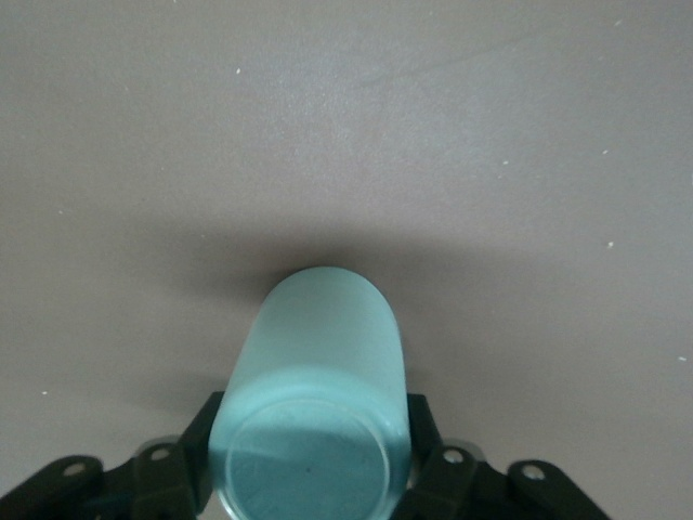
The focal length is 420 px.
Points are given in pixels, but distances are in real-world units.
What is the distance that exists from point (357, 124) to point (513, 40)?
0.233 feet

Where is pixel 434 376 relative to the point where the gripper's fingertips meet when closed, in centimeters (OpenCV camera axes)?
(5.0, -0.7, 3.0)

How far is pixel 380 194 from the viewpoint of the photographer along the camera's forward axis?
180 mm

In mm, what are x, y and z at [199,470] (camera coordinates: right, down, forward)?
(-44, 61, 122)

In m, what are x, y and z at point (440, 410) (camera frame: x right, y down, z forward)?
(0.043, 0.070, 0.196)

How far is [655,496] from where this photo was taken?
0.201m

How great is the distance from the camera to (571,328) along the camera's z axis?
188mm

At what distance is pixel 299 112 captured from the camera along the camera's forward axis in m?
0.175

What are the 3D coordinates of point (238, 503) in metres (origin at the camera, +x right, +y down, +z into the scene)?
(-0.030, 0.066, 0.114)

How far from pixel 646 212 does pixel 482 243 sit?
0.071m

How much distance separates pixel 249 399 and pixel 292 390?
12 mm

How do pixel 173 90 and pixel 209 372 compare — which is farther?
pixel 209 372

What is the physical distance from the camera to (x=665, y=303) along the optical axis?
0.185 m

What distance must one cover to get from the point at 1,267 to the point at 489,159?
0.223 metres

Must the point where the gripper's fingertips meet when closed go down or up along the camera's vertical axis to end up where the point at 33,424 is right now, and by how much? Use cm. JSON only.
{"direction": "down", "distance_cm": 1.9}

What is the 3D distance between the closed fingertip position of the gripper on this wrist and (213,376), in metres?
0.062

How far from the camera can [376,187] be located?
180 millimetres

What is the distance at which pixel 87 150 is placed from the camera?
0.180 meters

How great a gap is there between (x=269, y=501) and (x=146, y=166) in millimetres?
142

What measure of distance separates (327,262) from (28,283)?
0.138 metres

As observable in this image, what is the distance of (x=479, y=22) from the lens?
0.168 m

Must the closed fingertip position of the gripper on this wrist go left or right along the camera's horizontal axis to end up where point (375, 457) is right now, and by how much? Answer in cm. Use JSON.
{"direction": "right", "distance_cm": 1.8}

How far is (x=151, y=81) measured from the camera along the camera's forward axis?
0.573 feet
